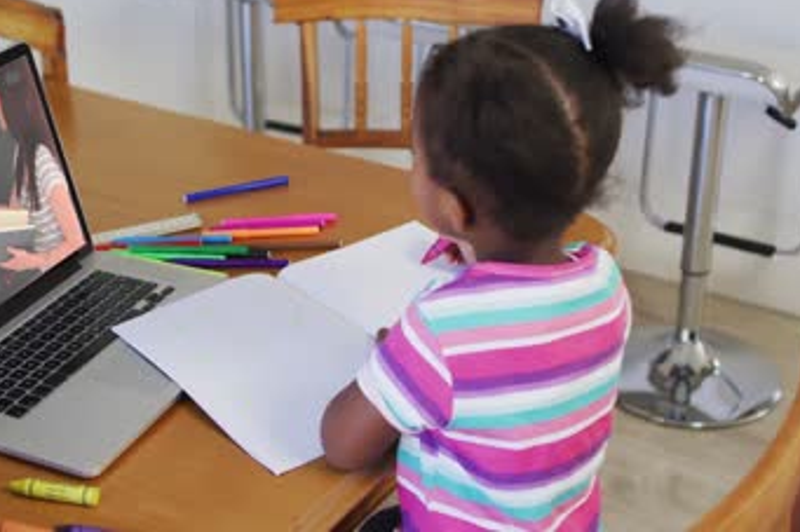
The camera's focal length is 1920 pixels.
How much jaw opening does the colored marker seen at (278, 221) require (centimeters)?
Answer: 1.0 centimeters.
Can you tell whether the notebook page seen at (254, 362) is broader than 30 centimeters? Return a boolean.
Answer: False
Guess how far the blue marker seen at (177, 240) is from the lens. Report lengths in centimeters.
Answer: 206.9 centimeters.
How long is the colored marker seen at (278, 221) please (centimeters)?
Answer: 13.6 centimeters.
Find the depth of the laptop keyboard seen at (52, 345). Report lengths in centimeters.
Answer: 185.6 centimeters.
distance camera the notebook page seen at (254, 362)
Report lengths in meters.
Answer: 1.826 meters.
